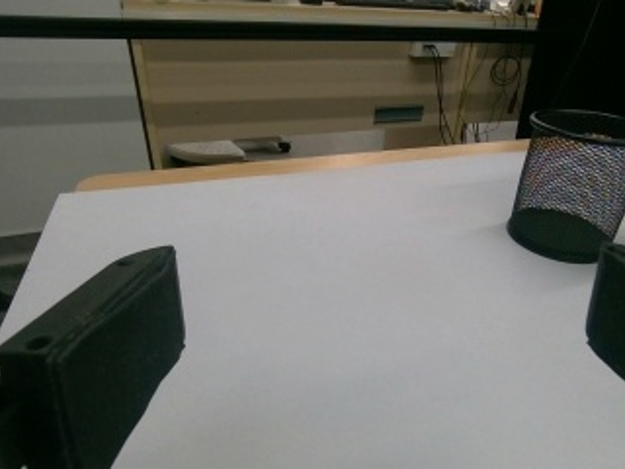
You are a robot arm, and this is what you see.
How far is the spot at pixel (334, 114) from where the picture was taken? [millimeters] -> Roughly 1550mm from the viewpoint.
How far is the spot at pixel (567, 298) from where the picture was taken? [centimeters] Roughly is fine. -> Somewhere near 28cm.
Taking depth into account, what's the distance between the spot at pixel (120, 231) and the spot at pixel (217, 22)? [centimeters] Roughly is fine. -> Approximately 84cm.
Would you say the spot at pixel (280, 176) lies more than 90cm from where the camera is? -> No
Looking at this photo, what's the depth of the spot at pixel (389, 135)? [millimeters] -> Approximately 1660mm.
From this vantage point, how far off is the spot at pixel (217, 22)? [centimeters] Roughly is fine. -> That's 102cm.
